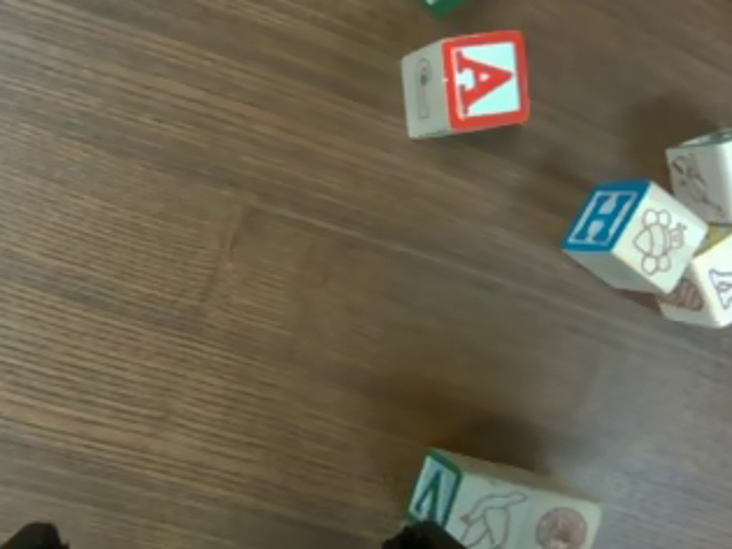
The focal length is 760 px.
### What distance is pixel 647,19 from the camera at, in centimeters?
roughly 32.0 centimeters

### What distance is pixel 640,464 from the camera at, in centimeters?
roughly 33.3 centimeters

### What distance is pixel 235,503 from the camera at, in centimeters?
roughly 27.1 centimeters

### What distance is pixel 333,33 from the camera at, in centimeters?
roughly 27.0 centimeters

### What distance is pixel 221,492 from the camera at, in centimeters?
roughly 26.9 centimeters

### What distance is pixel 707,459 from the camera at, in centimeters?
roughly 34.6 centimeters

